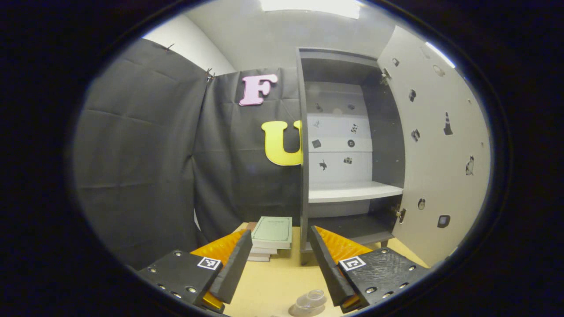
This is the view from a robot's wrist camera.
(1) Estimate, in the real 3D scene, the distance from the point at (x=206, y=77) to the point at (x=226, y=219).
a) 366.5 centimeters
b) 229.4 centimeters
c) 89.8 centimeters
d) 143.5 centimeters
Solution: d) 143.5 centimeters
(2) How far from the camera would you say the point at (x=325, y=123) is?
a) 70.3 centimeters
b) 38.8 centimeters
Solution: a) 70.3 centimeters
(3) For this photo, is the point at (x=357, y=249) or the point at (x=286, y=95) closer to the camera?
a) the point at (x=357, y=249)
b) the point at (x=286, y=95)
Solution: a) the point at (x=357, y=249)
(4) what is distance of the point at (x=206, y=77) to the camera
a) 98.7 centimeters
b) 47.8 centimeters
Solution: a) 98.7 centimeters
